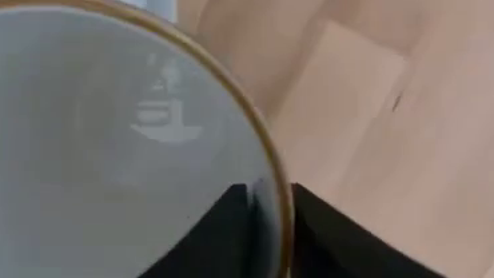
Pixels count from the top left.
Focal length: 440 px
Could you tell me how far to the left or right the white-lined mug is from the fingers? 6.4 cm to the left
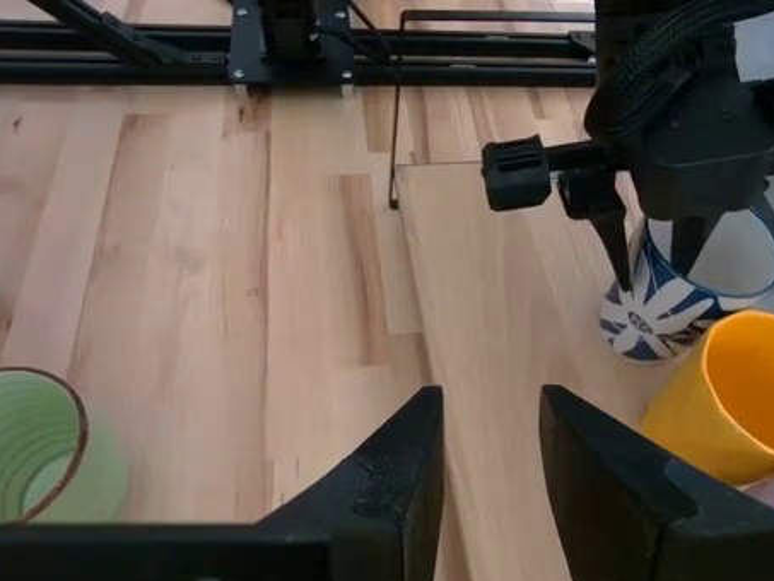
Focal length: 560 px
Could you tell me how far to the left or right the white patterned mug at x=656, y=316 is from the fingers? 12.1 cm to the right
